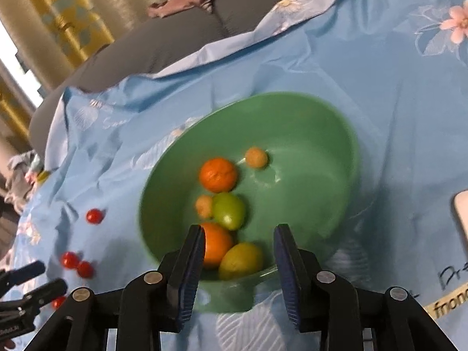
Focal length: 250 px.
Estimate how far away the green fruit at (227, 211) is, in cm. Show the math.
Real span: about 3.4 cm
Edge pixels: (212, 211), (245, 211)
Span in the image = 245 - 212 = 33 px
Distance = focal length * real span / span in the image = 250 * 3.4 / 33 = 25.8 cm
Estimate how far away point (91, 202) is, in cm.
40.2
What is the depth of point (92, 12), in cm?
78.9
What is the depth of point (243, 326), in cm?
17.8
